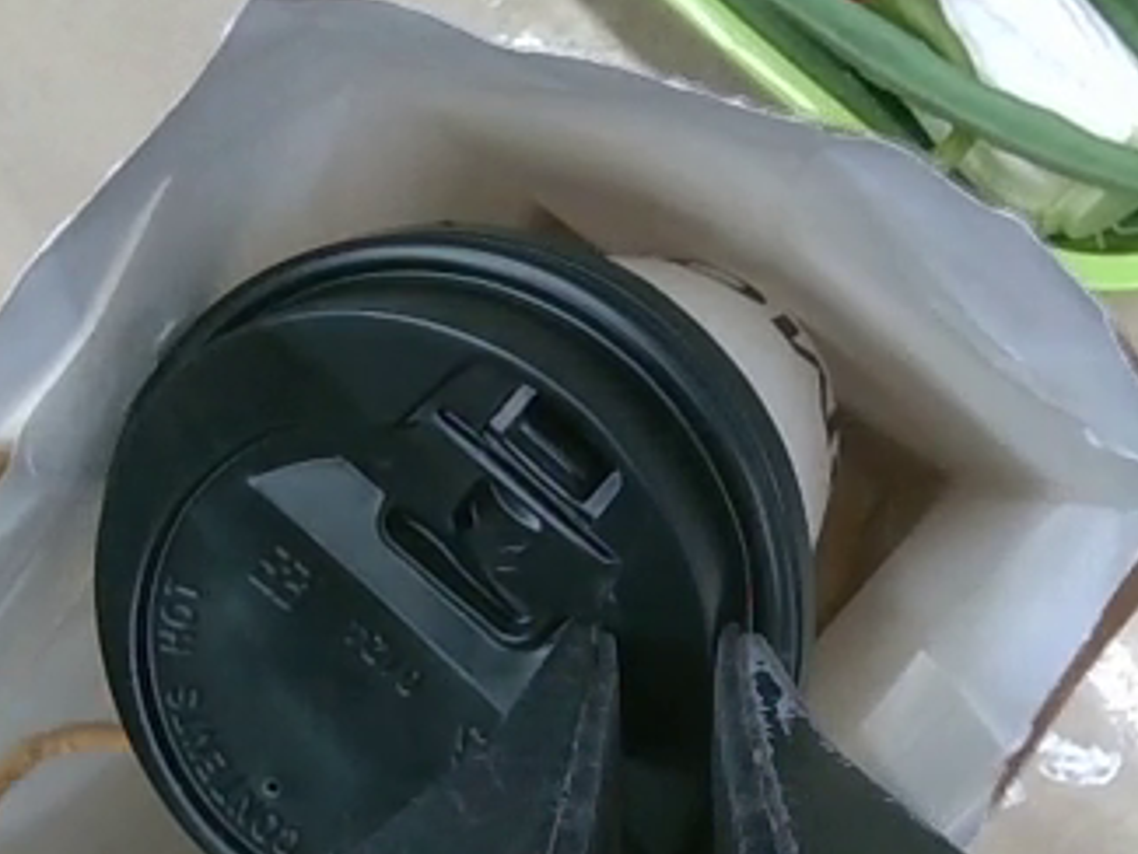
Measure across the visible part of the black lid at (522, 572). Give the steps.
True span ≈ 8.3 cm
Opposite edges: (102, 515), (806, 612)
Span in the image = sqrt((806 - 102)^2 + (612 - 515)^2) = 711 px
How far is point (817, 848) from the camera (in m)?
0.087
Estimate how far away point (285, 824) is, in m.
0.165
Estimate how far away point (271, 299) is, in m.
0.152
